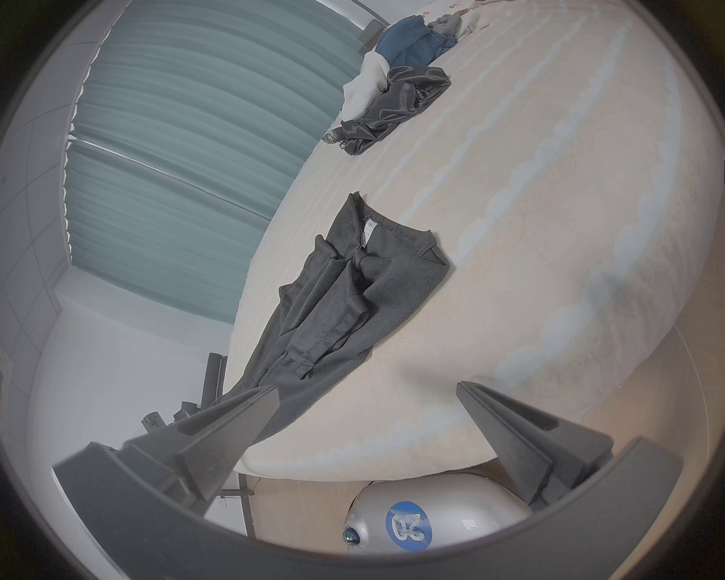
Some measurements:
Q1. What's the distance to the surface at 390,238 from the camera position, in cm? Number only.
A1. 18.1

Q2. camera to the surface at 537,247 distance pls
Give it in cm. Number only.
A2. 8.2

Q3. Which of the two, the surface at 281,463 or the surface at 219,301, is further from the camera?
A3. surface at 219,301

Q4. Quick one: the surface at 215,141 or the surface at 221,299, which is farther out from the camera?
A4. surface at 221,299

Q5. Taking 400 centimeters as the threshold, is the surface at 216,350 beyond it from the camera?
A5. no

Q6. Taking depth into account, what's the distance between the surface at 537,247 and the surface at 216,350, in cm? Number only.
A6. 280.4

